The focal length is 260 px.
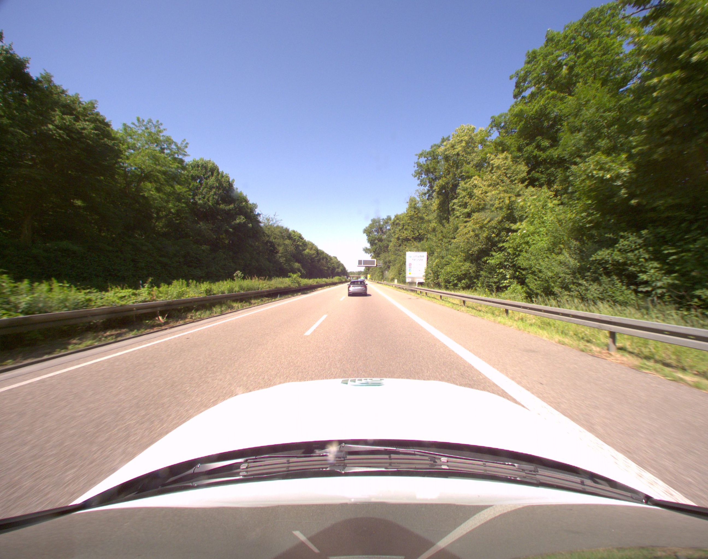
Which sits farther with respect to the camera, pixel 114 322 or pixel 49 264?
pixel 49 264

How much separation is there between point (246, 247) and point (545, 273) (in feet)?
174

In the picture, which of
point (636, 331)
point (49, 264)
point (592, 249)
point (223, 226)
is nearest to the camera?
point (636, 331)

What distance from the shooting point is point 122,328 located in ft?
24.9

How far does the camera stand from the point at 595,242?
8639 millimetres

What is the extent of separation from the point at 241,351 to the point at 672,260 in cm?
1064

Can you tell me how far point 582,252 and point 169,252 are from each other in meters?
40.1

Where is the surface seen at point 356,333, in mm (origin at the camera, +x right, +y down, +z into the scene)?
(-56, 1521, 7369)

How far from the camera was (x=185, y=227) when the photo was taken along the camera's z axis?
143 feet

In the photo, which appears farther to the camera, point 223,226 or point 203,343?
point 223,226

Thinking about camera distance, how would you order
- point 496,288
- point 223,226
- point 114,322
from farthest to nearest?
point 223,226
point 496,288
point 114,322

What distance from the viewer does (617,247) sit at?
7896mm

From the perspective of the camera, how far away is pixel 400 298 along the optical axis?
20.1 meters

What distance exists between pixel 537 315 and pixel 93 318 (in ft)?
41.8

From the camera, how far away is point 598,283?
8700 mm

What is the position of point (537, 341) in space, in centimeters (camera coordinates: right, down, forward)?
(416, 146, 618)

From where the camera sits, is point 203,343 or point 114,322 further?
point 114,322

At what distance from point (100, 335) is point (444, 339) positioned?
8.64 meters

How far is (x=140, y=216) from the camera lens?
108 ft

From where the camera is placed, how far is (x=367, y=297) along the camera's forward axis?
71.0 feet

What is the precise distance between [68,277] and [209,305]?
1947 centimetres

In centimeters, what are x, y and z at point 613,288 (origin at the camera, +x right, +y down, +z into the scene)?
(752, 29, 784)

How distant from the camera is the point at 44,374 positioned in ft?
14.1
